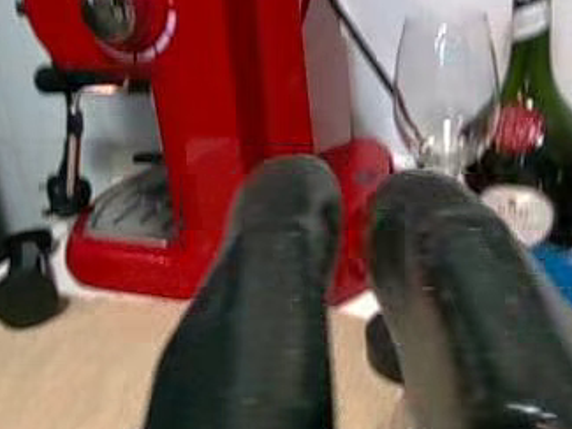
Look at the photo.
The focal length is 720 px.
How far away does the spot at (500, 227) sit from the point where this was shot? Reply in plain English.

The camera sees the spot at (500, 227) at a depth of 0.077 m.

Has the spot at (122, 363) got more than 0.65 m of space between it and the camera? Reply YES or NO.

NO

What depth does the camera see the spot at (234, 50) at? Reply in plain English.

The spot at (234, 50) sits 0.475 m from the camera.

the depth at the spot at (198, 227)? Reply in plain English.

The z-distance from the camera to the spot at (198, 227) is 0.532 m.

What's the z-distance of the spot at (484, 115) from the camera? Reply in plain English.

The spot at (484, 115) lies at roughly 0.506 m from the camera.

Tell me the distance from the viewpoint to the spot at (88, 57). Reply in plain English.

Seen from the camera, the spot at (88, 57) lies at a depth of 0.505 m.

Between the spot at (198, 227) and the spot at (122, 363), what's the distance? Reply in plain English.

The 3D distance between the spot at (198, 227) and the spot at (122, 363) comes to 0.109 m.

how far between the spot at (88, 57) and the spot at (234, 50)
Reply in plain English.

Taking depth into account, the spot at (88, 57) and the spot at (234, 50) are 0.112 m apart.

